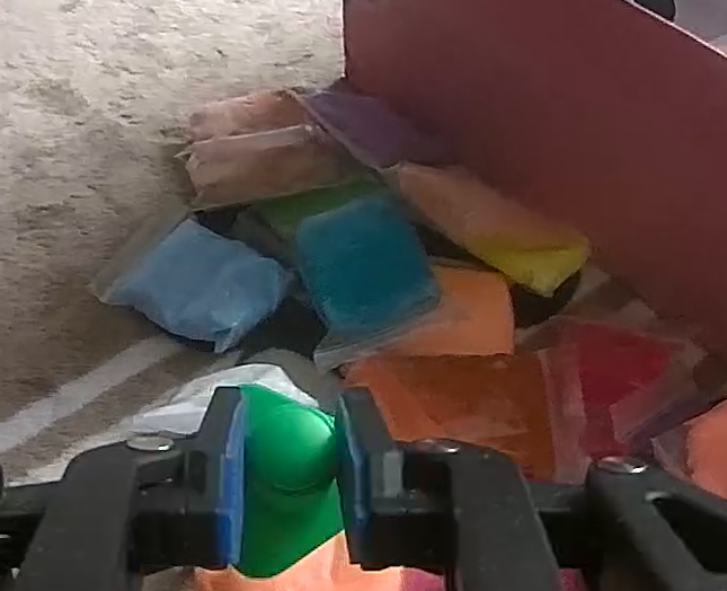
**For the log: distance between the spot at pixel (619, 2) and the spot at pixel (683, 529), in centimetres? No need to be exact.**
19 centimetres

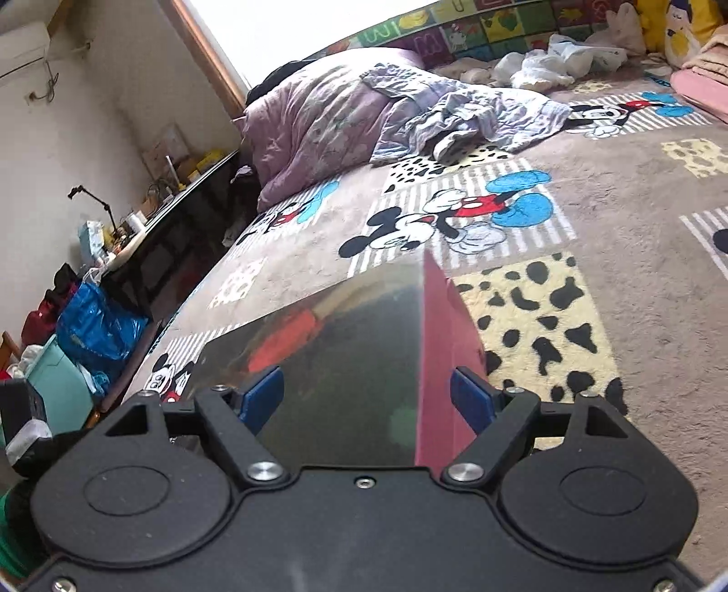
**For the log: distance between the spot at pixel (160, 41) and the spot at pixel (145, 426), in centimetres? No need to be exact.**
212 centimetres

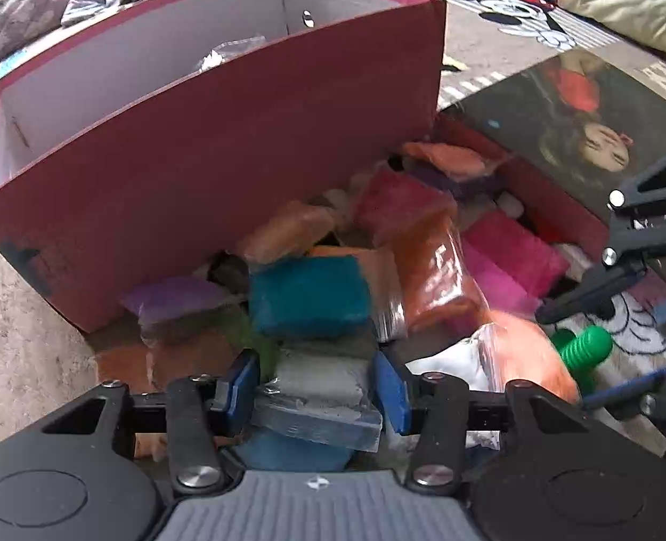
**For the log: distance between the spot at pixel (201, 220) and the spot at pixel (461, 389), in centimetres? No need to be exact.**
15 centimetres

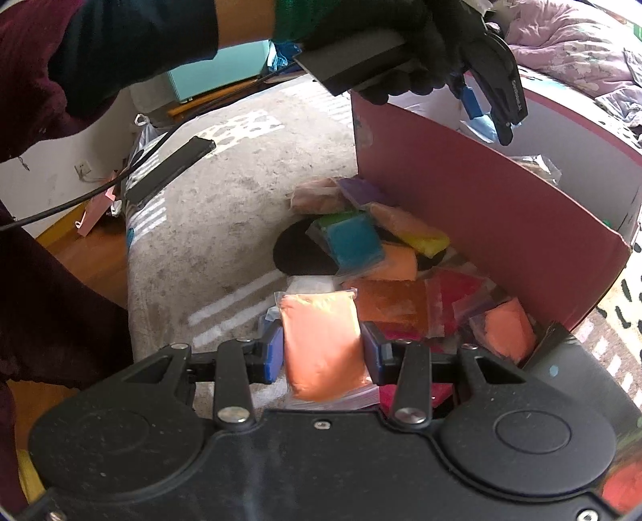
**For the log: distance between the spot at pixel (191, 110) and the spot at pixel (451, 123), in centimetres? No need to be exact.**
106 centimetres

